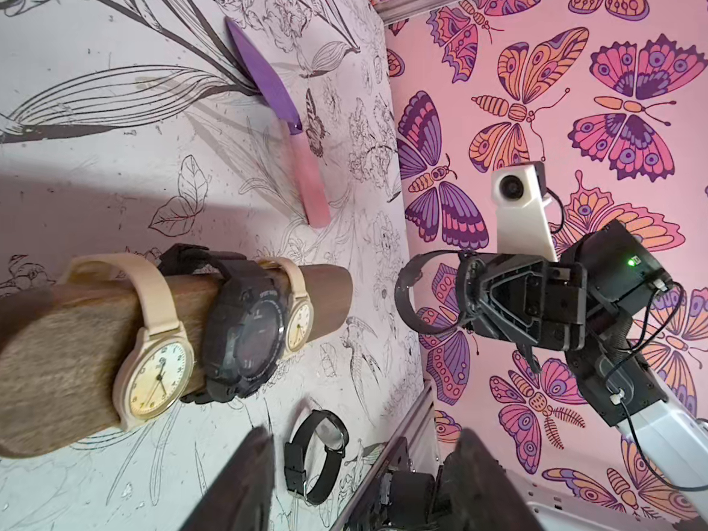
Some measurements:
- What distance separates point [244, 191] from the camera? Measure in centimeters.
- 36.1 centimeters
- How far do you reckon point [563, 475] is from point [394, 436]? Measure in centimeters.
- 37.4 centimeters
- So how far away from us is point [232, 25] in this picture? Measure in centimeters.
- 34.8 centimeters
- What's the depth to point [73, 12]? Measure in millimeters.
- 229 millimeters
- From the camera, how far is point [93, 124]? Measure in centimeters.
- 23.8 centimeters
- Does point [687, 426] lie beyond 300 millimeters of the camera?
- yes
